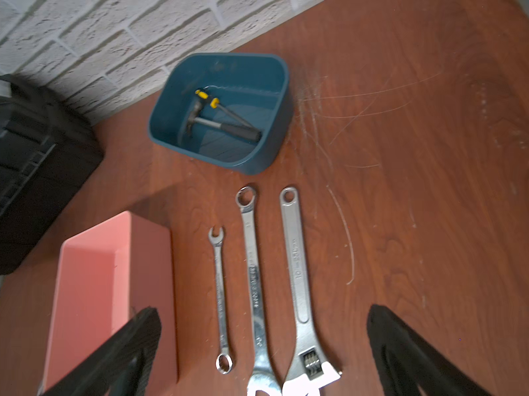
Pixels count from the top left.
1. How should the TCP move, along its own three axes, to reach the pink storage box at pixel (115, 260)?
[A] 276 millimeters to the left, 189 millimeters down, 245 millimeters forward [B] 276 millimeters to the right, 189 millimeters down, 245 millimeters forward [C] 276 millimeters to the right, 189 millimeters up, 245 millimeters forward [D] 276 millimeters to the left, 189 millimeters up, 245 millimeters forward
A
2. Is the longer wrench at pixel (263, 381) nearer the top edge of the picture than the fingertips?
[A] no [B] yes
A
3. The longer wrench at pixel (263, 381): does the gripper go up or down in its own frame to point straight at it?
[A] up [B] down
B
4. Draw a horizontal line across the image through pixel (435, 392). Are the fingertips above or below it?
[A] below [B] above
B
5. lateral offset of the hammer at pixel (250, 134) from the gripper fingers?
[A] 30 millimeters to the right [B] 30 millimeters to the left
B
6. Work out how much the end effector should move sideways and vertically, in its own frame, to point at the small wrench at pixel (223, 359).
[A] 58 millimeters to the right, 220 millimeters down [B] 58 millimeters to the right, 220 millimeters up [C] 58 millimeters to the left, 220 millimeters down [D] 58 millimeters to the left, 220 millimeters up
C
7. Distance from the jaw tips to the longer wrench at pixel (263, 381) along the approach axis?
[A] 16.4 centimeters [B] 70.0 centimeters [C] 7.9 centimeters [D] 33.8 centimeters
C
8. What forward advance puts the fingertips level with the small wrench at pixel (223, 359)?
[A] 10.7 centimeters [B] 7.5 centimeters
A
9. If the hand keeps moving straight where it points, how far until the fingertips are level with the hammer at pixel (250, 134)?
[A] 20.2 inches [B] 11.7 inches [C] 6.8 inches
B
